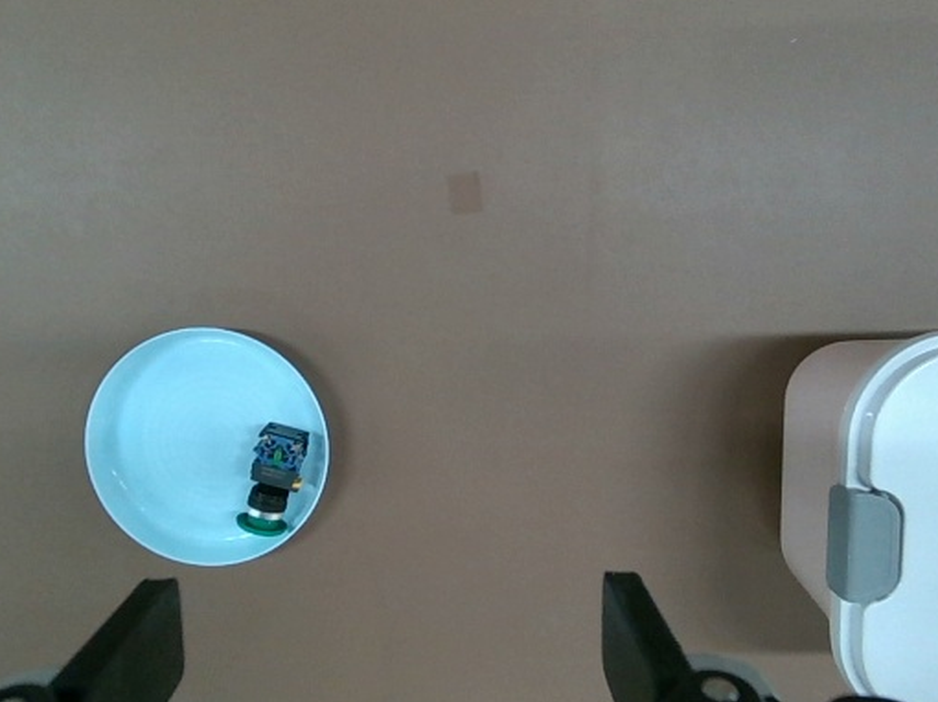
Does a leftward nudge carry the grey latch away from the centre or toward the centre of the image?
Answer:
toward the centre
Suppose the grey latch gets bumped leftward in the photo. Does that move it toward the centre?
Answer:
yes
